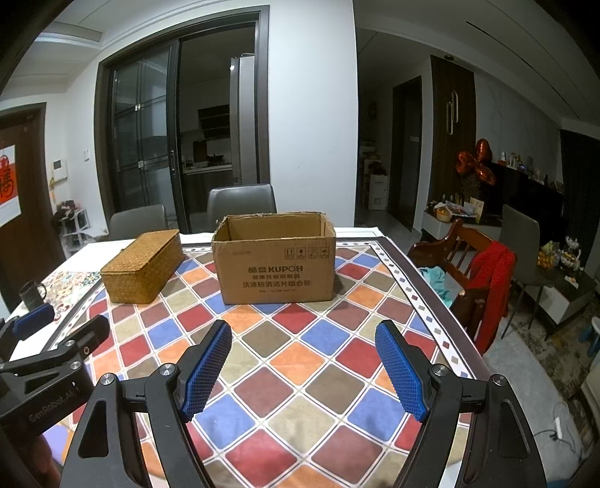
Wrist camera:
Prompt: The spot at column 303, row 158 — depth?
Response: Approximately 4.7 feet.

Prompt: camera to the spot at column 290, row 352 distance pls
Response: Approximately 1.2 feet.

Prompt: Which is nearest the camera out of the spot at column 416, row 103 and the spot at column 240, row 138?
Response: The spot at column 240, row 138.

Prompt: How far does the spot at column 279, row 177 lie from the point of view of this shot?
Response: Approximately 4.9 feet.

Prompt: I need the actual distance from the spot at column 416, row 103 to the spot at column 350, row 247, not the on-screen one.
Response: Approximately 9.3 feet.

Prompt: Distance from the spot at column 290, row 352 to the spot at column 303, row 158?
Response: Approximately 4.4 feet.

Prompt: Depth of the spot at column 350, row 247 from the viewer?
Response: Approximately 2.4 feet.

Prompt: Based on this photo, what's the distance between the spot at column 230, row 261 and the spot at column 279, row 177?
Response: Approximately 4.0 feet.

